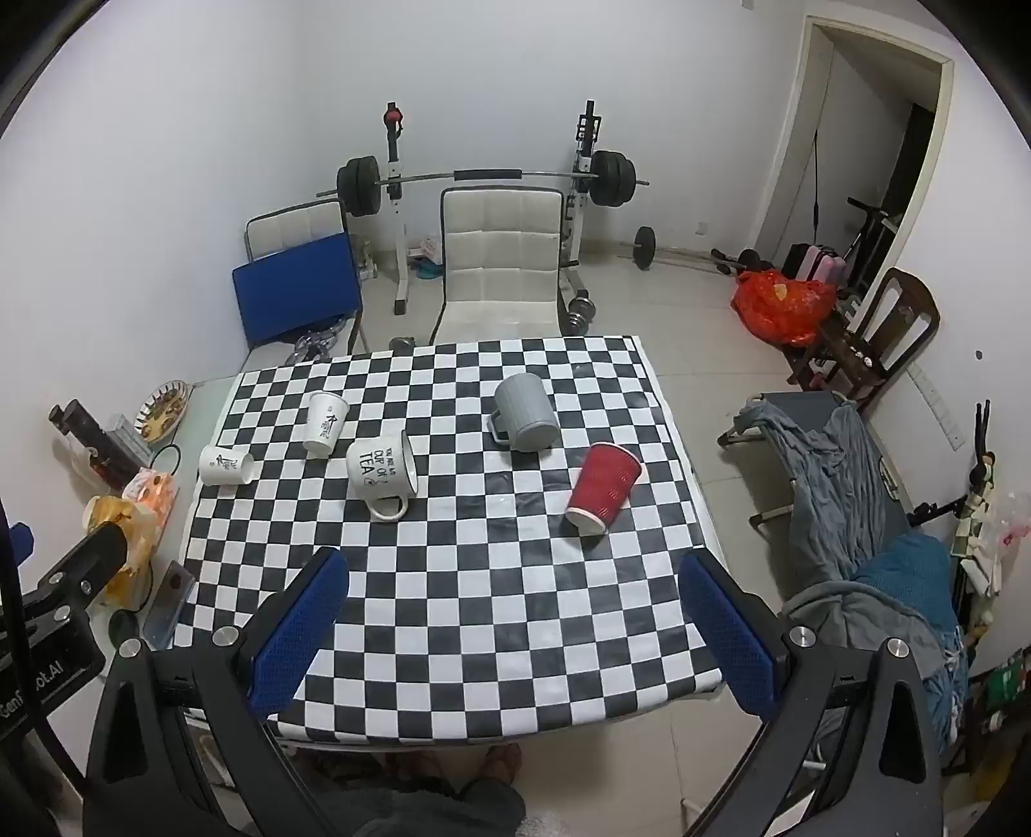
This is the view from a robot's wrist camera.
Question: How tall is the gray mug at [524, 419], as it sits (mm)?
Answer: 81 mm.

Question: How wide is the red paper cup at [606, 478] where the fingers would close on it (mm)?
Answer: 72 mm.

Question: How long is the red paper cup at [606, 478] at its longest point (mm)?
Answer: 133 mm.

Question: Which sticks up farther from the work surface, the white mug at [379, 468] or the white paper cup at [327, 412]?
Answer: The white mug.

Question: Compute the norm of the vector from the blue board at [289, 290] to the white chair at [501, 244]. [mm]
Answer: 766 mm.

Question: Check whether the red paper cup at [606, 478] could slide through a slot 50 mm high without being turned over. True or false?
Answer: False.

